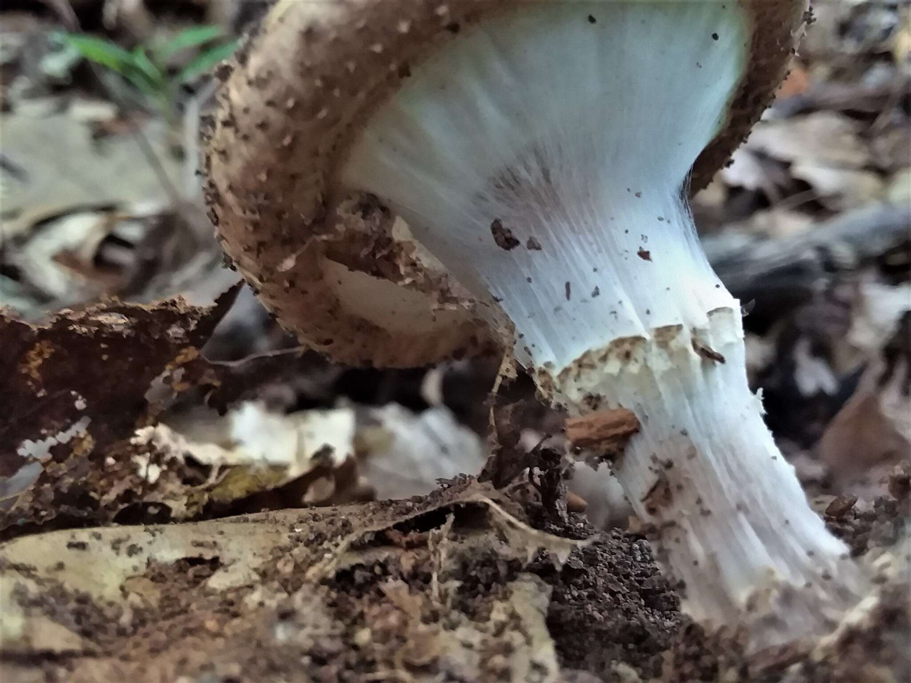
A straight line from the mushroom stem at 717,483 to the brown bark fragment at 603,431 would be 12 mm long.
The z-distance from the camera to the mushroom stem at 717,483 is 113 mm.
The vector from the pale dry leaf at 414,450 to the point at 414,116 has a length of 95 mm.
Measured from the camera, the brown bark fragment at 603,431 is 115 mm away.
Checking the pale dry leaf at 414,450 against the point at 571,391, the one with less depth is the point at 571,391.
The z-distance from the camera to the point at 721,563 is 111 mm.
